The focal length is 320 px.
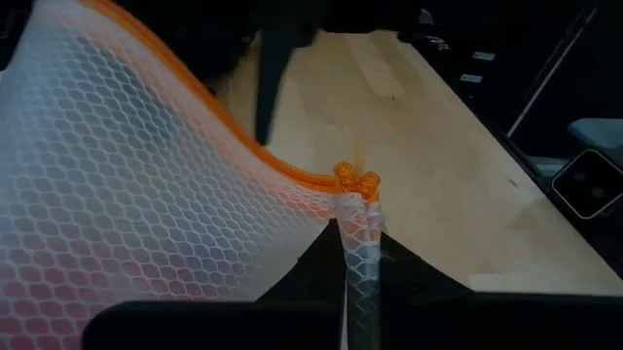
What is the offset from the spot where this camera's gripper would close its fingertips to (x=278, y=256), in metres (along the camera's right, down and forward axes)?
(-0.026, 0.016, 0.032)

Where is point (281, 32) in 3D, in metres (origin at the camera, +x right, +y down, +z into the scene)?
(-0.014, -0.062, 0.133)

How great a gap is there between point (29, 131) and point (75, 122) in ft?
0.044

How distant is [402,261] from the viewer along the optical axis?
7.1 cm

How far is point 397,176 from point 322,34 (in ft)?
1.074

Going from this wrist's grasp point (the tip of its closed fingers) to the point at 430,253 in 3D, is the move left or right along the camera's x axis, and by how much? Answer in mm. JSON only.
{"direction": "right", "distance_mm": 67}

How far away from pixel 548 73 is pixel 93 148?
6.934ft

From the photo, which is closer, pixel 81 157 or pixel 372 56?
pixel 81 157

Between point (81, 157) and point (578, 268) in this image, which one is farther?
point (578, 268)

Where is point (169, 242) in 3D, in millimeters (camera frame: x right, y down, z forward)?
(-57, 26, 125)

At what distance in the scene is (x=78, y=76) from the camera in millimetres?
117

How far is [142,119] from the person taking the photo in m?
0.126

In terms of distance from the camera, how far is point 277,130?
28.1 centimetres

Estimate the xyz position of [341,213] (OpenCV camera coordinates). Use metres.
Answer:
(0.009, 0.011, 0.100)

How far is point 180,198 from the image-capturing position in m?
0.131

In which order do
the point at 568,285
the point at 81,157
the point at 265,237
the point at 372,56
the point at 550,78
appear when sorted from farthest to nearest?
the point at 550,78 → the point at 372,56 → the point at 568,285 → the point at 265,237 → the point at 81,157

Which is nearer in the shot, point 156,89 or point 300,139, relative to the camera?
point 156,89

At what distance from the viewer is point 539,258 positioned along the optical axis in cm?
21.9

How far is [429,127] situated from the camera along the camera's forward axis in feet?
1.084

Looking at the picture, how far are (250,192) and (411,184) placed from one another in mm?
155

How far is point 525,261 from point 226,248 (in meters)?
0.201

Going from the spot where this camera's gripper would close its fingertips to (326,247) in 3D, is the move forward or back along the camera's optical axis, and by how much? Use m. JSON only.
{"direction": "back", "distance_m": 0.030}

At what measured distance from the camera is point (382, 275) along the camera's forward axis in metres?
0.067

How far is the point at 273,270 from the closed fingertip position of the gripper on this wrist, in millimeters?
46

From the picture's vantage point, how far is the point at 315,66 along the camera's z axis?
398 millimetres

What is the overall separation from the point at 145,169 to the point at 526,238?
253 millimetres

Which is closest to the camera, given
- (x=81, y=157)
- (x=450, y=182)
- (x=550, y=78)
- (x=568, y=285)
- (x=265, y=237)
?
(x=81, y=157)
